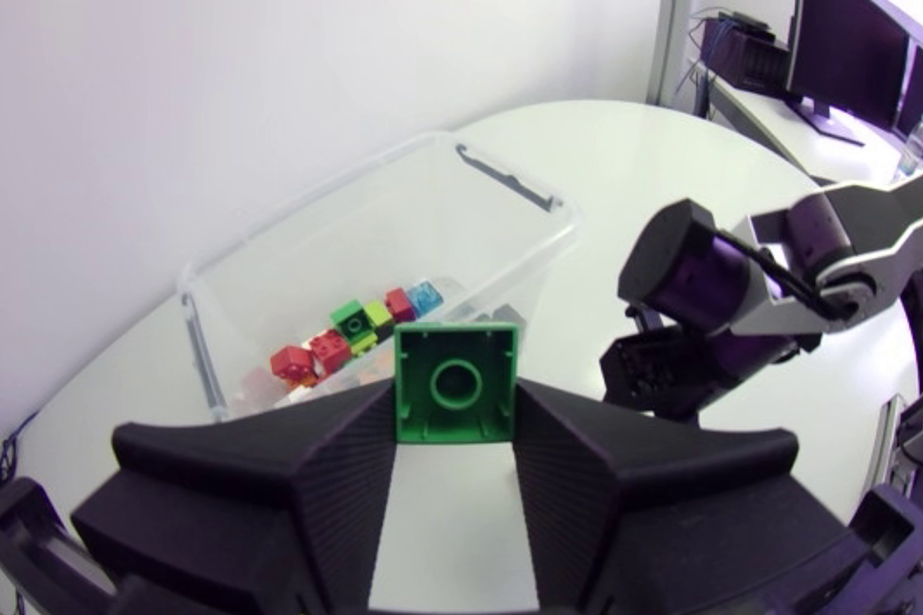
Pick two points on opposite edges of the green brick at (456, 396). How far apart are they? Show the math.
Real span ≈ 3.2 cm
Edges: (456, 324), (456, 442)
Span in the image = 442 - 324 = 118 px
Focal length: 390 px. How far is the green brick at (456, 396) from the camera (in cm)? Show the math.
Depth = focal length · real span / span in the image = 390 · 3.2 / 118 = 10.6 cm
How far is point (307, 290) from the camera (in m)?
0.358
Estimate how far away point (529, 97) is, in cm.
83.4
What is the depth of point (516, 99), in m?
0.812
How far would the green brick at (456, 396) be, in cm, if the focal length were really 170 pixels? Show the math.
Depth = focal length · real span / span in the image = 170 · 3.2 / 118 = 4.6 cm
